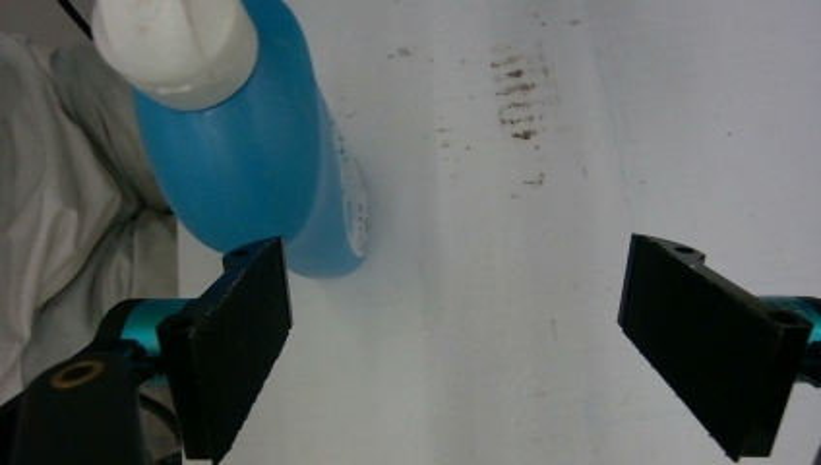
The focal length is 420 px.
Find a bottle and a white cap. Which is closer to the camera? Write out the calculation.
Bottle: at (258, 175), depth: about 11.7 cm
White cap: at (179, 43), depth: about 9.0 cm
Depths: 9.0 < 11.7
Closer: white cap
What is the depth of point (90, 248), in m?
0.370
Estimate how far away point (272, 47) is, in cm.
11.3
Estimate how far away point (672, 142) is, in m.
0.287
